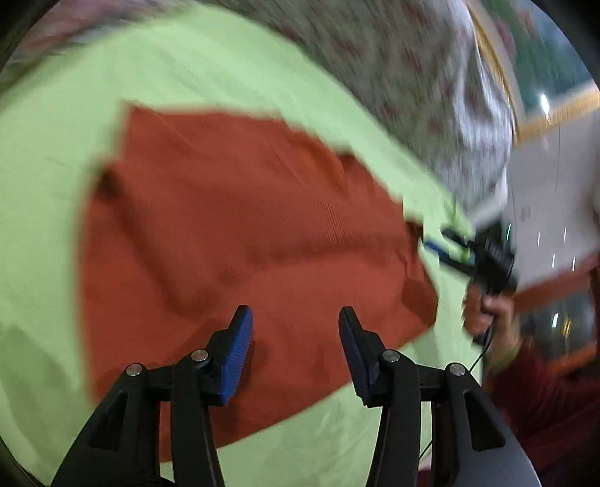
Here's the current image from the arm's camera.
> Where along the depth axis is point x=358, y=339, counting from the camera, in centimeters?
8.7
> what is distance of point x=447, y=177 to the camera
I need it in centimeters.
54.4
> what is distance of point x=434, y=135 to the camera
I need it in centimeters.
41.4
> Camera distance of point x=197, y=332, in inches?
5.3
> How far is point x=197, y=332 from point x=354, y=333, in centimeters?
10.0
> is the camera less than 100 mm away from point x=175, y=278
no
